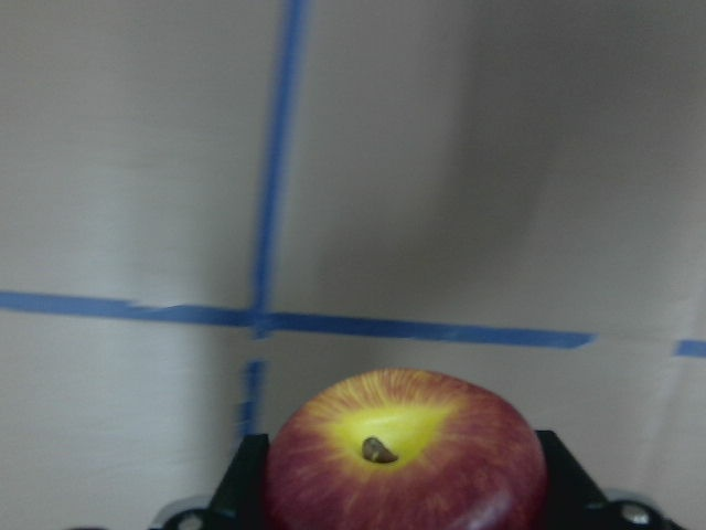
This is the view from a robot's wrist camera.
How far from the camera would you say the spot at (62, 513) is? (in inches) Approx. 10.9 in.
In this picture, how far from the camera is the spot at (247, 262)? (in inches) Approx. 10.2 in.
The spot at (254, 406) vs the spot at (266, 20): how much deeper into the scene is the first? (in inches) Approx. 1.6 in.
